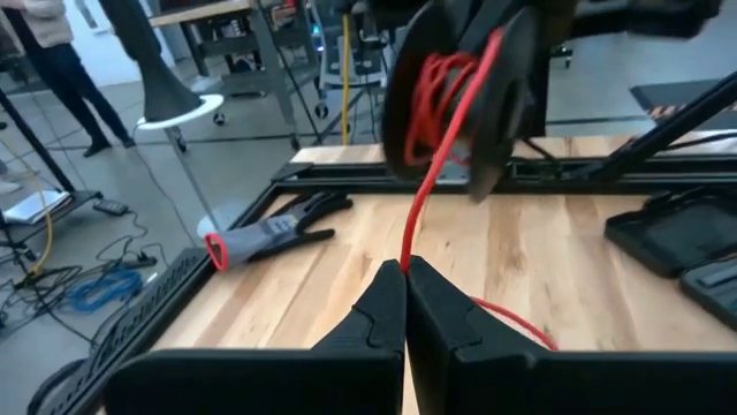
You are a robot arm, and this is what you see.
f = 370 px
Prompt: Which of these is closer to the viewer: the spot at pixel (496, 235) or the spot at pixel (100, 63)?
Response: The spot at pixel (496, 235)

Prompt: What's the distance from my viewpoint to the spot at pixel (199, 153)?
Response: 320.9 centimetres

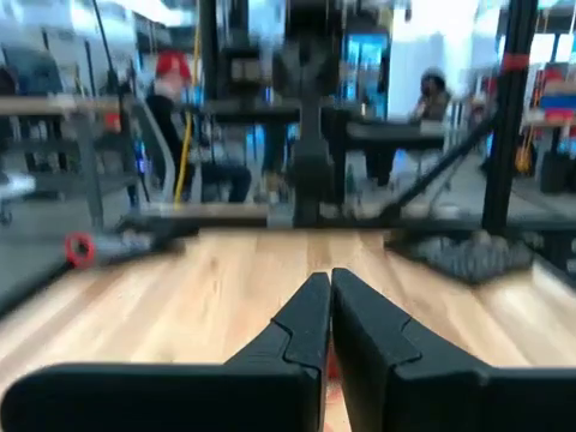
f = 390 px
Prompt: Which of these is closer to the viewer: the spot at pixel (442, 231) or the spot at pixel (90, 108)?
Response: The spot at pixel (442, 231)

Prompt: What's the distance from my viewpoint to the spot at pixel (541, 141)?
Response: 425.9 centimetres

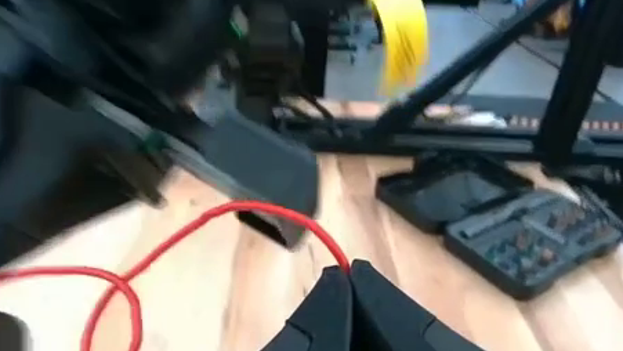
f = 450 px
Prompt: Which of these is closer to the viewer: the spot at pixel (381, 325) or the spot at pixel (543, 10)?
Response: The spot at pixel (381, 325)

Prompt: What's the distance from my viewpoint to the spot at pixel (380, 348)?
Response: 7.1 centimetres

